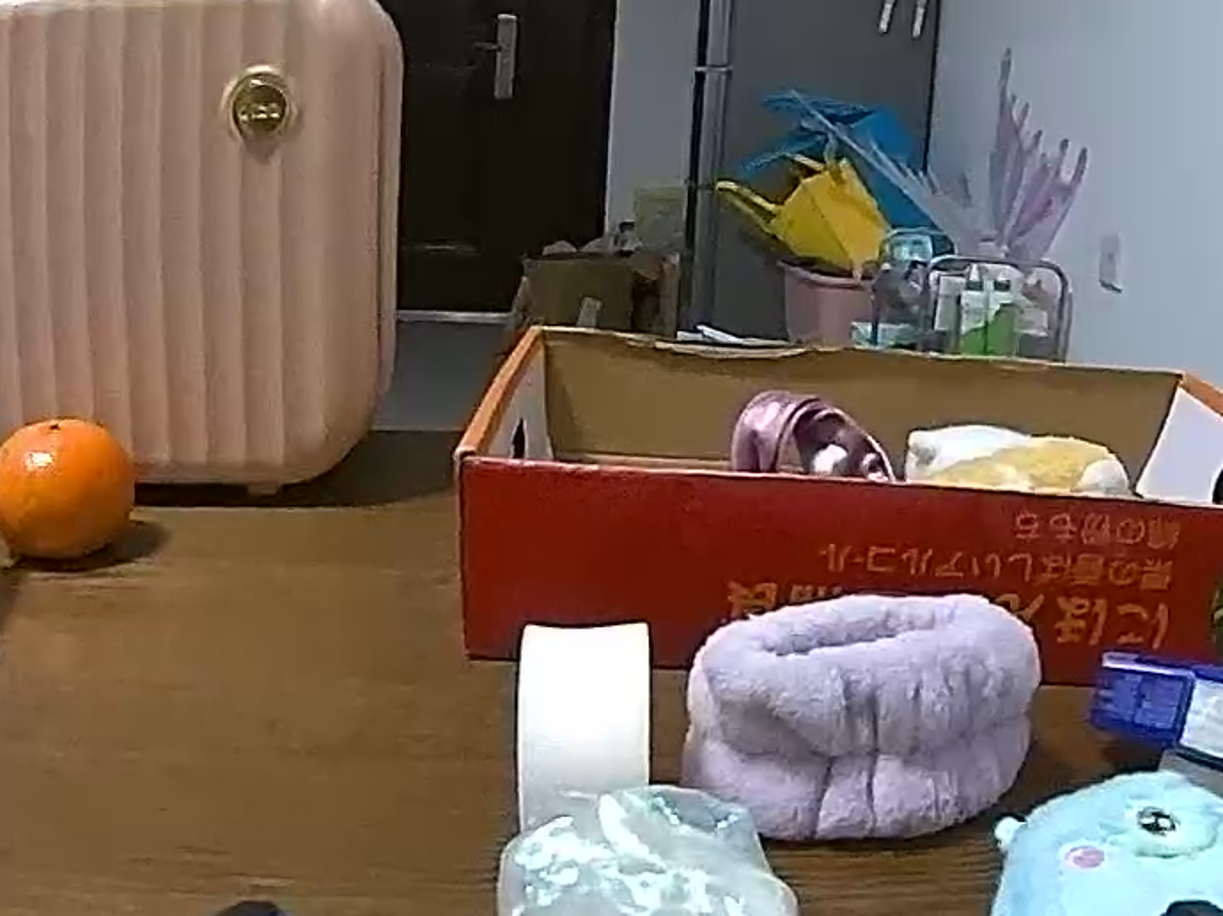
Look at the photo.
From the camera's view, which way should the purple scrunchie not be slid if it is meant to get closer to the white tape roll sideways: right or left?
right
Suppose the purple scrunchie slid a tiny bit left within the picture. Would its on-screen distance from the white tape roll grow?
no
